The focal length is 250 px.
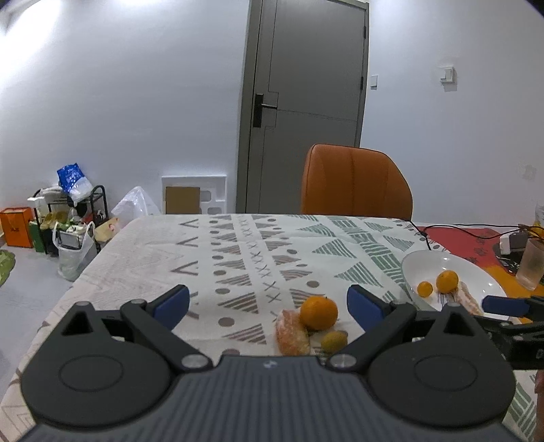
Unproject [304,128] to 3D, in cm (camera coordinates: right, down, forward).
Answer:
(23.8, -68.1, 163.6)

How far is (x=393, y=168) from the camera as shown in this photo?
2.838 ft

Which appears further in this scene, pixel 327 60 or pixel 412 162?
pixel 327 60

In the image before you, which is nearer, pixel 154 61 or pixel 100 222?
pixel 154 61

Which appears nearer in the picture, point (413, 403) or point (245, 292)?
point (413, 403)

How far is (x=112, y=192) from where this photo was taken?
1567mm

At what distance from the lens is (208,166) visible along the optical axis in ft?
5.37

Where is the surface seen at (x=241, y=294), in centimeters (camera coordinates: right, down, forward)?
(-3.5, 8.3, 30.5)

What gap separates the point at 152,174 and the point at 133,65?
798 mm

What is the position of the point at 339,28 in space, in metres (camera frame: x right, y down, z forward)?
(0.505, -1.440, 1.361)

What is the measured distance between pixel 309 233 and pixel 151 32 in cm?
172.0

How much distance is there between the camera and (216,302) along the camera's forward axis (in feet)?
0.94

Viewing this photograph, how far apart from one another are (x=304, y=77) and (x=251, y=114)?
453mm

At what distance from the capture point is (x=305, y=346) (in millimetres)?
233

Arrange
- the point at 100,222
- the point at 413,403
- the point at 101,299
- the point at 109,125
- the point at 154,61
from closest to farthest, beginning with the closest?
the point at 413,403 < the point at 101,299 < the point at 154,61 < the point at 109,125 < the point at 100,222

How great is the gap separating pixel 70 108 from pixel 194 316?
193.5 centimetres

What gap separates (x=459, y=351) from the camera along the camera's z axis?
52 mm

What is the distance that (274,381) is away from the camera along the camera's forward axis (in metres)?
0.05

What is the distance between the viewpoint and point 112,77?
1.25m

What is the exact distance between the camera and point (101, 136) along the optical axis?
1400 millimetres

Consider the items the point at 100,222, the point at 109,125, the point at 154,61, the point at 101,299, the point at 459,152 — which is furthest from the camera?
the point at 100,222

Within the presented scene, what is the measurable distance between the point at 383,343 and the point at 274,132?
1691mm

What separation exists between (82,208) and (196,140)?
3.176 feet
